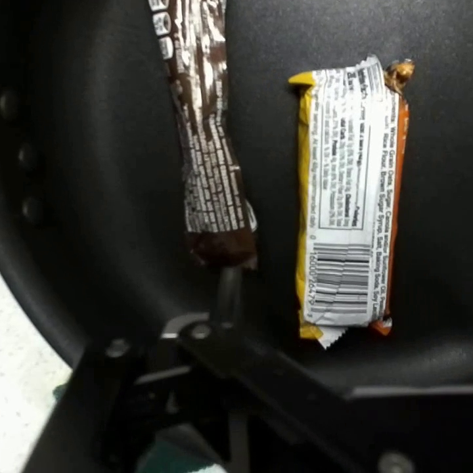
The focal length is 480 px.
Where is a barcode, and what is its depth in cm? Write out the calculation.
Pixel: (341, 282)
Edges: (316, 278), (368, 279)
Size in pixels = sqrt((368 - 316)^2 + (279 - 278)^2) = 52 px
Physical size ≈ 2.2 cm
Depth = focal length * physical size / size in pixels = 480 * 2.2 / 52 = 20.3 cm
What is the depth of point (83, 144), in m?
0.20
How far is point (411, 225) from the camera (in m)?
0.22
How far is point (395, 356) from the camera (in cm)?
22.9
